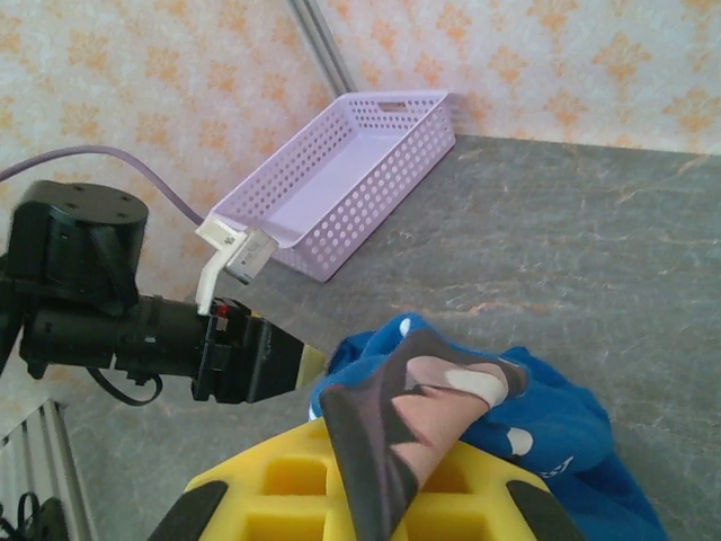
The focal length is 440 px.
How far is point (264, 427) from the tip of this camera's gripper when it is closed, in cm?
40.7

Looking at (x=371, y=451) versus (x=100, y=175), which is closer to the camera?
(x=371, y=451)

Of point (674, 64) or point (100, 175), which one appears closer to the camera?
point (674, 64)

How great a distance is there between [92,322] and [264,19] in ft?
2.071

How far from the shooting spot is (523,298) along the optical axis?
434 millimetres

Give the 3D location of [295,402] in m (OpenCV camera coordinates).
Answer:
(-0.074, 0.144, 0.466)

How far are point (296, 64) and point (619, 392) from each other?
2.358ft

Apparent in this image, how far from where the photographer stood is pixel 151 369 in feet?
1.016

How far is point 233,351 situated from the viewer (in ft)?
1.017

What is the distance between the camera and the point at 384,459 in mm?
60

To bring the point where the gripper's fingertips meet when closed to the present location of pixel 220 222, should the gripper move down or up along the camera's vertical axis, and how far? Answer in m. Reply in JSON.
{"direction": "up", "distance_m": 0.071}

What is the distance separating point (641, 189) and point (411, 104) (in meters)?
0.364

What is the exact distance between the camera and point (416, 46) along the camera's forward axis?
2.171 ft

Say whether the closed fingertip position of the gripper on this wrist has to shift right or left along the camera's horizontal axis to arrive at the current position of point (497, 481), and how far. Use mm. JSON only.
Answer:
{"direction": "right", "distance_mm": 19}

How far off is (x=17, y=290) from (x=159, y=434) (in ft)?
1.066

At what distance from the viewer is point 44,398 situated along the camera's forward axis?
0.678 m

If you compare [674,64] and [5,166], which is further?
[5,166]

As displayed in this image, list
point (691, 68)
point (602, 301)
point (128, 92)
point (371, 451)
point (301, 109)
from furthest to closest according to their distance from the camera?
point (301, 109), point (128, 92), point (691, 68), point (602, 301), point (371, 451)

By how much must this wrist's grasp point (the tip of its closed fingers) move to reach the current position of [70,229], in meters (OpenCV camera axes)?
(-0.171, -0.057, 0.159)

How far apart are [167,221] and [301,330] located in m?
0.342

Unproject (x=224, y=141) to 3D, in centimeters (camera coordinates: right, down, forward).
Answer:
(-23.8, -21.3, 74.5)

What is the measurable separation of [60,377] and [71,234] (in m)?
0.560

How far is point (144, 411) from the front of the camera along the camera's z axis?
1.844ft

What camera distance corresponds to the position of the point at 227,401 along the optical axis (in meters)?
0.314

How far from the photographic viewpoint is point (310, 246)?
1.776ft

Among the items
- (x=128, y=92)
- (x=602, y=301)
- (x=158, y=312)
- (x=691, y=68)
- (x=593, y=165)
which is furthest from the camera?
(x=128, y=92)

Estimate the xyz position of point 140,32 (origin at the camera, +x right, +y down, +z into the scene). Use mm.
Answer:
(-322, -336, 625)
